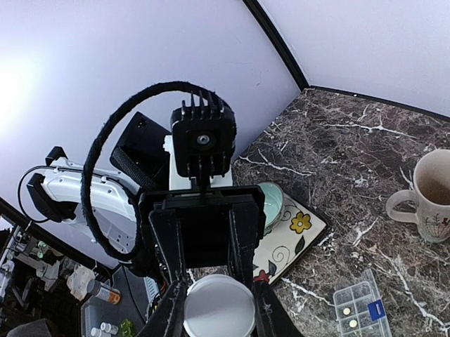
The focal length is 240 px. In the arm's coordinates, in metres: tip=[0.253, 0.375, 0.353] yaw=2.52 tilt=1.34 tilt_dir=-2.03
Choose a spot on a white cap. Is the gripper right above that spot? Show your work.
White cap: at (219, 305)
Spot straight below the gripper: (219, 291)
Error right in the image ≈ 0.006 m
Error up in the image ≈ -0.010 m
Image right, in the arm's axes = (cos(yaw), sin(yaw)) = (cos(2.52), sin(2.52)) = (-0.813, 0.582)
Image up, in the arm's axes = (-sin(yaw), cos(yaw)) = (-0.582, -0.813)
Move = error right × image right + error up × image up = 0.006 × (-0.813, 0.582) + (-0.010) × (-0.582, -0.813) = (0.001, 0.012) m
New position = tip + move = (0.253, 0.375) + (0.001, 0.012) = (0.254, 0.387) m
Length of the move = √(0.001² + 0.012²) = 0.012 m
Lined up (within 0.02 m)? 0.012 < 0.02, so yes
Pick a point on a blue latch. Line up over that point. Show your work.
Blue latch: at (377, 312)
Spot straight below the gripper: (219, 291)
Error right in the image ≈ 0.058 m
Error up in the image ≈ 0.011 m (as if seen from straight overhead; perspective puts the point's pixel below the landing spot)
Image right, in the arm's axes = (cos(yaw), sin(yaw)) = (cos(2.52), sin(2.52)) = (-0.813, 0.582)
Image up, in the arm's axes = (-sin(yaw), cos(yaw)) = (-0.582, -0.813)
Move = error right × image right + error up × image up = 0.058 × (-0.813, 0.582) + 0.011 × (-0.582, -0.813) = (-0.054, 0.025) m
New position = tip + move = (0.253, 0.375) + (-0.054, 0.025) = (0.199, 0.400) m
Length of the move = √((-0.054)² + 0.025²) = 0.060 m
Lined up already (within 0.02 m)? 0.060 ≥ 0.02, so no
